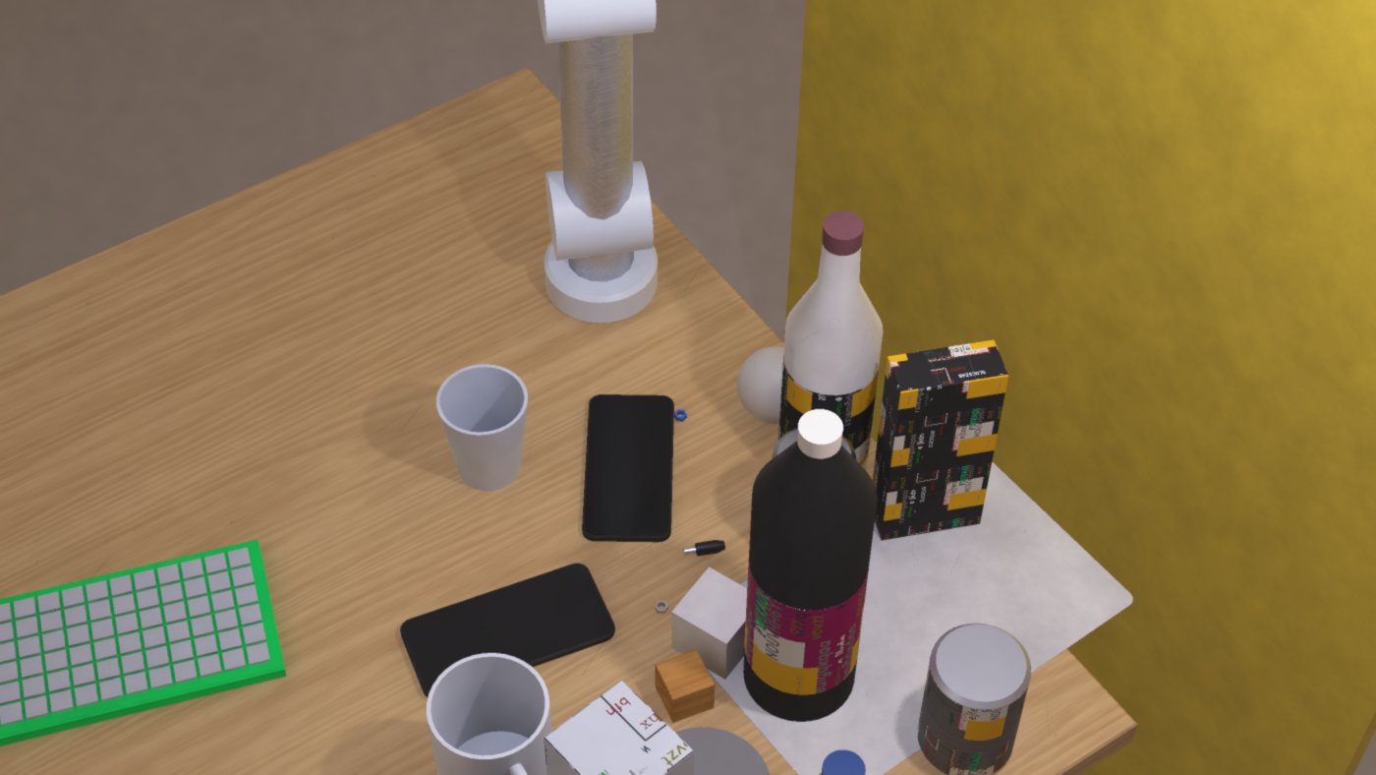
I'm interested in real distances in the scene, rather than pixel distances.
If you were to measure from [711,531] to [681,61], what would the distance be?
1.78 meters

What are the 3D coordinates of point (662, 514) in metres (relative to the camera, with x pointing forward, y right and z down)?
(1.734, -0.021, 0.106)

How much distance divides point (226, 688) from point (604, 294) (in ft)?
1.59

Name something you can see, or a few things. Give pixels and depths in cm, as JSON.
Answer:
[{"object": "phone", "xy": [512, 624], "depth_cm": 166.4}, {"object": "plug", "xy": [706, 548], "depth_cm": 171.0}]

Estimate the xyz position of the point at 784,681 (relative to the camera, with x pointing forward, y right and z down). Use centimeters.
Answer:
(157.6, 7.3, 22.2)

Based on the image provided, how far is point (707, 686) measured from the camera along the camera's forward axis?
159.7 cm

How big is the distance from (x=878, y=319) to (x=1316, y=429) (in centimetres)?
48.6

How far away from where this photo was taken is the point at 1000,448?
2.38 meters

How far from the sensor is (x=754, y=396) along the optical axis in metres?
1.77

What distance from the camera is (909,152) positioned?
2257 millimetres

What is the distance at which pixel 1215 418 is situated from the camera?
6.524 ft

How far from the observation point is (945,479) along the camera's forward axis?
167.9 centimetres

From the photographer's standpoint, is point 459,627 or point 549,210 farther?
point 549,210

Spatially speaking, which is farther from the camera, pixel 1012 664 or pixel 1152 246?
pixel 1152 246

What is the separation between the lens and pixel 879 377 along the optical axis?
2555 millimetres

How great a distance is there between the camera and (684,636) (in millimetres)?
1635

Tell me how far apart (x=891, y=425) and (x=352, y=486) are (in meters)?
0.47

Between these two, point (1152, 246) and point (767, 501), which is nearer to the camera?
point (767, 501)
